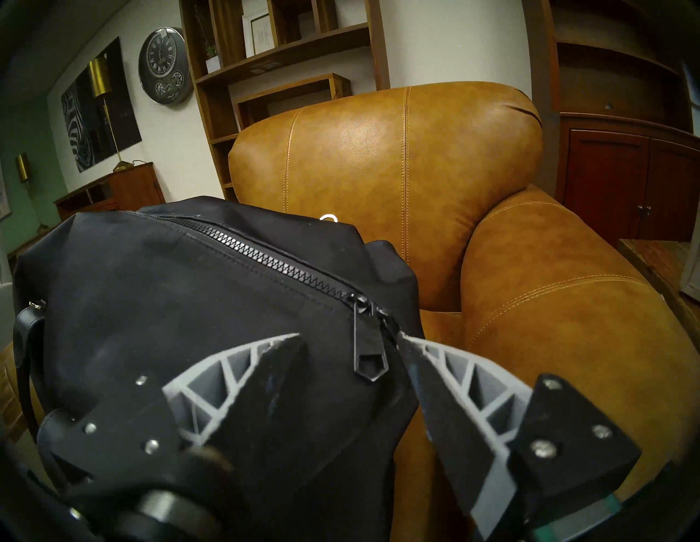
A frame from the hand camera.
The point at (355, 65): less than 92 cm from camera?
No
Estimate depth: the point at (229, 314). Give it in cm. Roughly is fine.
Approximately 13 cm
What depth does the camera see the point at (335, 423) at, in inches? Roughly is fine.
Approximately 4 in
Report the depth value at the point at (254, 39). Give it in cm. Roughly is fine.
Approximately 141 cm
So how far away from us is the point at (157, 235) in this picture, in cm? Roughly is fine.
Approximately 15 cm
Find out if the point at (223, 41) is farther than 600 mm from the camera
Yes
